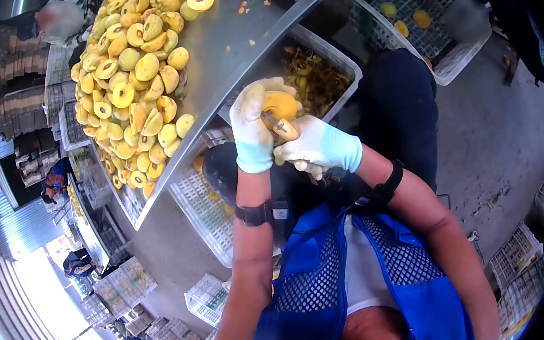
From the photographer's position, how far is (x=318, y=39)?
0.415 meters

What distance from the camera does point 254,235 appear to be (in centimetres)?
34.8

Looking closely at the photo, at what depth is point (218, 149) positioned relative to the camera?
44.8 cm

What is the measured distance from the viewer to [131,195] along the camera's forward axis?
77.3 centimetres

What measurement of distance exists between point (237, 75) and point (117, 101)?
0.358m

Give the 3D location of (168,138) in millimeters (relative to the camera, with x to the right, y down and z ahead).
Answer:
(-278, -85, 492)

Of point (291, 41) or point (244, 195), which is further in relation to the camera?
point (291, 41)

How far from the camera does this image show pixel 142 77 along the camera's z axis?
38.9 centimetres

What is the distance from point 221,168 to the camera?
0.432m

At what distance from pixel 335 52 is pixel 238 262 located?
1.667 feet

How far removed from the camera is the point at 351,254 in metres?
0.270

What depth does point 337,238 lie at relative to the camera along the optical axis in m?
0.316

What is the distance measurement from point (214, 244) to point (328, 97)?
2.494ft

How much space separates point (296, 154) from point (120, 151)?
1.813ft

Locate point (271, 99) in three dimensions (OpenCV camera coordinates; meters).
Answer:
(0.000, -0.099, 0.277)

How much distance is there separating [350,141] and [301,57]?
55.8cm

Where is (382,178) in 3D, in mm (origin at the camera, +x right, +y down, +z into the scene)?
(167, 13, 273)

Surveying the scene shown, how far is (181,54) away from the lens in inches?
16.66

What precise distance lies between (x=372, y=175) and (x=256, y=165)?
7.02 inches
